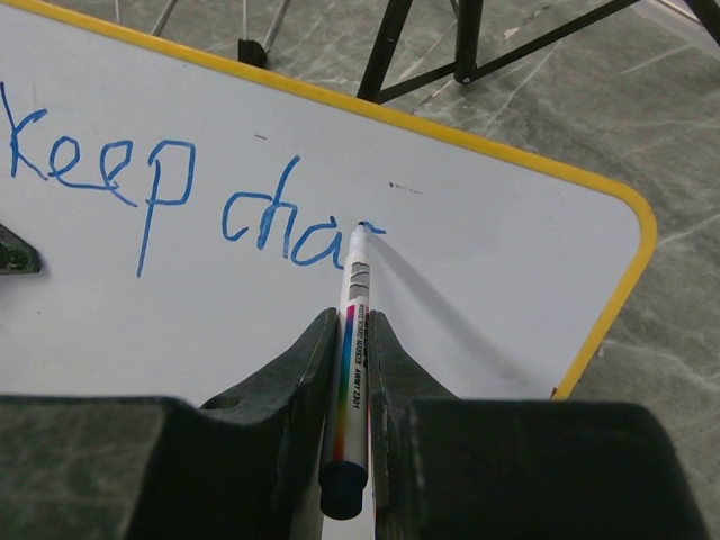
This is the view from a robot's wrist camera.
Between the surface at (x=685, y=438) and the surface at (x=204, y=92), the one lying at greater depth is the surface at (x=685, y=438).
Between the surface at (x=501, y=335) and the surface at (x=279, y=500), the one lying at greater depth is the surface at (x=501, y=335).
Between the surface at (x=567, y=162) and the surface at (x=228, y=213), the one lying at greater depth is the surface at (x=567, y=162).
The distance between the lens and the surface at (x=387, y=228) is 8in.
